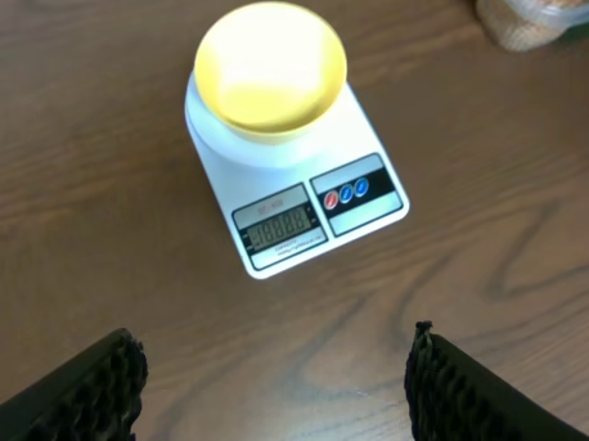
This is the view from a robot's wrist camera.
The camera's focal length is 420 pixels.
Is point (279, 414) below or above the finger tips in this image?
Below.
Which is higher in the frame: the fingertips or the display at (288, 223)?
The display at (288, 223).
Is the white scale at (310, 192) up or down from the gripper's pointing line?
Down.
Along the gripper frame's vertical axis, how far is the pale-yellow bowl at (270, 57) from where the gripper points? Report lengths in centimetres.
3.1 centimetres up.
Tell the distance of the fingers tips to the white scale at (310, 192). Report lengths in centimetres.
About 27.1 centimetres.
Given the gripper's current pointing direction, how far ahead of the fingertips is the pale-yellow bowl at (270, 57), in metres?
About 0.316 metres.
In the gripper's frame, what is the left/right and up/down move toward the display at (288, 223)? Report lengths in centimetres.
0.9 centimetres right / 9.4 centimetres down.
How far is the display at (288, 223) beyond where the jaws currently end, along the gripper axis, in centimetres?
About 24.3 centimetres.
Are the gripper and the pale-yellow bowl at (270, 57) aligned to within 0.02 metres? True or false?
False.
